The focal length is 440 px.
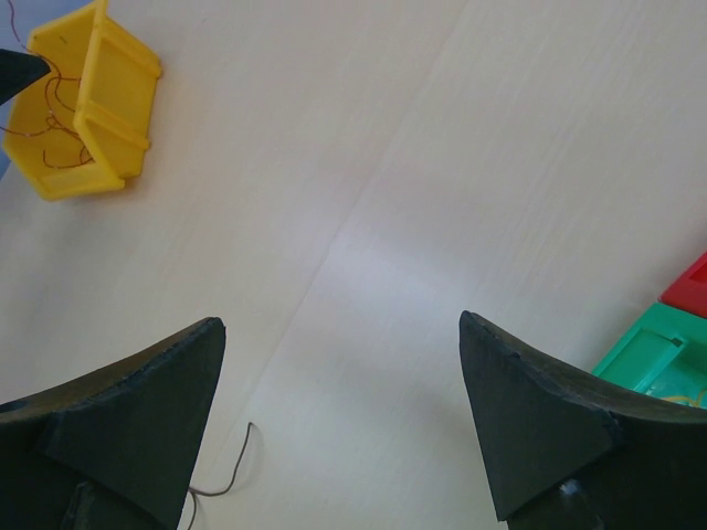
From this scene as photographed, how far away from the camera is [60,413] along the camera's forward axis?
6.9 cm

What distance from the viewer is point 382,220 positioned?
0.325 metres

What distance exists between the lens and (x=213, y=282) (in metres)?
0.379

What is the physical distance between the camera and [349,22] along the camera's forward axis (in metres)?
0.387

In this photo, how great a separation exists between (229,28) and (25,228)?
34.5 centimetres

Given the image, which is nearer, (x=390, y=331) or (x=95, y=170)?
(x=390, y=331)

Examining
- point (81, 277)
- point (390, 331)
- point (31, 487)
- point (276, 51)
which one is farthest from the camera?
point (81, 277)

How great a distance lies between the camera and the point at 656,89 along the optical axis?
0.879 feet

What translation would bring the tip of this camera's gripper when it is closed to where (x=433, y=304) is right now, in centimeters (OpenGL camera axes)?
(5.7, -0.5, -14.5)

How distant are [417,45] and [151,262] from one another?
1.012 ft

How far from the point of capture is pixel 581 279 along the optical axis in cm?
25.9

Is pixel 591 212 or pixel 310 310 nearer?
pixel 591 212

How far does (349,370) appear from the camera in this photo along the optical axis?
0.307 m

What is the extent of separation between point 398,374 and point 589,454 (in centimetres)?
23.0

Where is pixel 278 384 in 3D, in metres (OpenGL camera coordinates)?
(-0.058, -0.088, -0.328)

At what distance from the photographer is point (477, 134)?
0.310 m

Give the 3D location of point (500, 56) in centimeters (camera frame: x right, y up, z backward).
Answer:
(10.7, 15.5, -31.7)

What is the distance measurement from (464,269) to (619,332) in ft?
0.316

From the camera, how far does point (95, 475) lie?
7.6 cm

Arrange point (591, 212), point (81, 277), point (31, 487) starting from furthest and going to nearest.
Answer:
point (81, 277)
point (591, 212)
point (31, 487)

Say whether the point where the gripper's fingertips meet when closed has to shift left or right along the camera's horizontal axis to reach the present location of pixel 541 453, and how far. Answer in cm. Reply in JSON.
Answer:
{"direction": "right", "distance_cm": 4.1}

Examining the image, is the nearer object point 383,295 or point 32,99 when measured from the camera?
point 383,295

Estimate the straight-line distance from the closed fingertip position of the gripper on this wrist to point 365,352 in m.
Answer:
0.162

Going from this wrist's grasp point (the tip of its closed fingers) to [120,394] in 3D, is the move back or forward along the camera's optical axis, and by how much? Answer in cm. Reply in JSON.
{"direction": "back", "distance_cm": 6.5}

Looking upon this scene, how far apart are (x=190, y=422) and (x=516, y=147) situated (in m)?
0.267

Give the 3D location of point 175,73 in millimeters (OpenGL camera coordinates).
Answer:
(-199, 215, -478)

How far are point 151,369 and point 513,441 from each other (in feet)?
0.274
